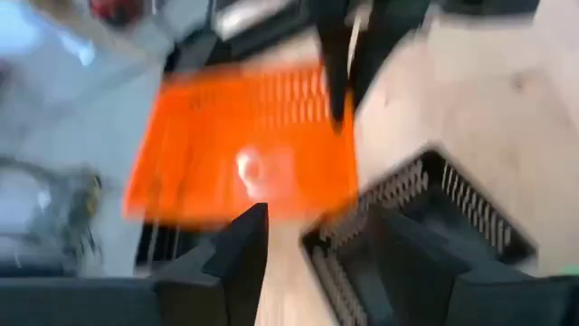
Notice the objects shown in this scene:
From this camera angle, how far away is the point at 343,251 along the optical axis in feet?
1.026

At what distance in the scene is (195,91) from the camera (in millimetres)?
254

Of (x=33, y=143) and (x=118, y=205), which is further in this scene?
(x=33, y=143)

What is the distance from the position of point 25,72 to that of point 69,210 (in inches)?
106.82

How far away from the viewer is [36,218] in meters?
2.421

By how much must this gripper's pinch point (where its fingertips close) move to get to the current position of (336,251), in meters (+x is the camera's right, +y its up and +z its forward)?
(0.037, -0.071, 0.200)

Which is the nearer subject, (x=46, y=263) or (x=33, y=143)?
(x=46, y=263)

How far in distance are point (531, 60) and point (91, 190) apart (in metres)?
2.716

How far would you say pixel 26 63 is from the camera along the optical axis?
3.655m

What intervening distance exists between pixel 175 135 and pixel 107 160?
102.82 inches

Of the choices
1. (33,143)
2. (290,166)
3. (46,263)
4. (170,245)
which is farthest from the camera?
(33,143)

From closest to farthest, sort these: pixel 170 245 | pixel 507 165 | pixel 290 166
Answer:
pixel 290 166 < pixel 507 165 < pixel 170 245

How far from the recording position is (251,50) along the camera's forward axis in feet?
1.760

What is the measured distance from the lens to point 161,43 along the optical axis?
2.844 metres

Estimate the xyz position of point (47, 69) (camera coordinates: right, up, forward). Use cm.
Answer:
(-335.6, 132.5, 397.8)

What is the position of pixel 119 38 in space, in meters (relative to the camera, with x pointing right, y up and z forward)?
(-2.090, 1.546, 3.523)

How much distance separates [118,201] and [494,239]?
7.686ft

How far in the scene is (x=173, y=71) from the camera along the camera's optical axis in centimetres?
47.1

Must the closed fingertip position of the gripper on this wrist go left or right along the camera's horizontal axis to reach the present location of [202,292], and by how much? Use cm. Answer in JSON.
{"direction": "left", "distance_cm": 2.6}

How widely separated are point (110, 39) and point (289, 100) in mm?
4396

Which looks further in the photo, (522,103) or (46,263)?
(46,263)

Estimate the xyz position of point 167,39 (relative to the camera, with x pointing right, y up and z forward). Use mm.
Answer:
(-1203, 1225, 2821)

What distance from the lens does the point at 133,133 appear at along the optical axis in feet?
7.851

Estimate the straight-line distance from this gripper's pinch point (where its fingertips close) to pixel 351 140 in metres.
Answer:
0.090

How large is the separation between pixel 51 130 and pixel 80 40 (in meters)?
1.438

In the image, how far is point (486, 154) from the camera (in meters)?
0.283

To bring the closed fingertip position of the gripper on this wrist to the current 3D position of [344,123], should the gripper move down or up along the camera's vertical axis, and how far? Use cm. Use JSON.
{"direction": "up", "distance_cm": 4.8}
